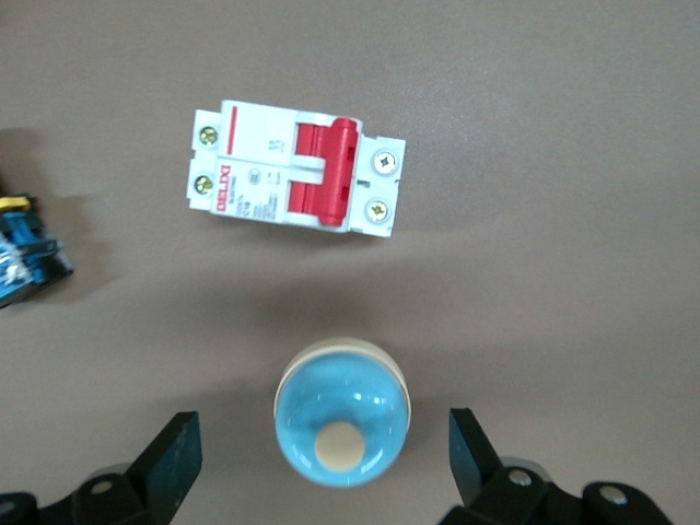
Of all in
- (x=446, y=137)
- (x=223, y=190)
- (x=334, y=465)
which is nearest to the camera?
(x=223, y=190)

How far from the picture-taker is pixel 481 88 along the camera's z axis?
0.189m

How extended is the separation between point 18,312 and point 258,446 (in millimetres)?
133

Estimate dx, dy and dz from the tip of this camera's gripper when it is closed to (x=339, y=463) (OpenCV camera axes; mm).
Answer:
(6, 21, 7)

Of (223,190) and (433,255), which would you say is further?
(433,255)

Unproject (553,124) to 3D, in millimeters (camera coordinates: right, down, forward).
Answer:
(91, -64, 191)

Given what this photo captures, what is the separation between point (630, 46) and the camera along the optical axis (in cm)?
18.6

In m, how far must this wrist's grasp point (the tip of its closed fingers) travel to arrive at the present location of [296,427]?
0.017

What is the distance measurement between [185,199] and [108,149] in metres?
0.041

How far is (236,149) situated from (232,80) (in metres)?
0.077

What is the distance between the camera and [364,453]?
0.172m

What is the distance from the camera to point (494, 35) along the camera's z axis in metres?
0.186

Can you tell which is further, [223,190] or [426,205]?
[426,205]

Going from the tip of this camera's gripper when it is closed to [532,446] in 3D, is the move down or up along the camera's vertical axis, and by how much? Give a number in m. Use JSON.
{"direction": "down", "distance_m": 0.031}

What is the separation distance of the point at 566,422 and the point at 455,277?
92 mm

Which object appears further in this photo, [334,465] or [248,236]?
[248,236]

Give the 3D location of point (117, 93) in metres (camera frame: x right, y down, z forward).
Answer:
(-0.106, -0.077, 0.189)

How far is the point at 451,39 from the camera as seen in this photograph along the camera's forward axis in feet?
0.612

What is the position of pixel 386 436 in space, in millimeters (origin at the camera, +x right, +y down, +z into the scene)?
(14, 72, 175)

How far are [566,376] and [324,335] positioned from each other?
119 millimetres

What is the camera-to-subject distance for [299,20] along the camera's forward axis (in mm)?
185

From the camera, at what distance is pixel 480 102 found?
0.622 ft

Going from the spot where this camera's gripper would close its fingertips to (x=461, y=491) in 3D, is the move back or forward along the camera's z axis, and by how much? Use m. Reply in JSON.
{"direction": "back", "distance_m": 0.032}

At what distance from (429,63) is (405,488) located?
0.204 meters

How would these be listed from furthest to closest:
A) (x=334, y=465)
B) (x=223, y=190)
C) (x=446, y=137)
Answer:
(x=446, y=137) → (x=334, y=465) → (x=223, y=190)

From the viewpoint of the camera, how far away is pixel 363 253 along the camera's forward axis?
0.650 feet

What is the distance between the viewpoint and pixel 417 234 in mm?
197
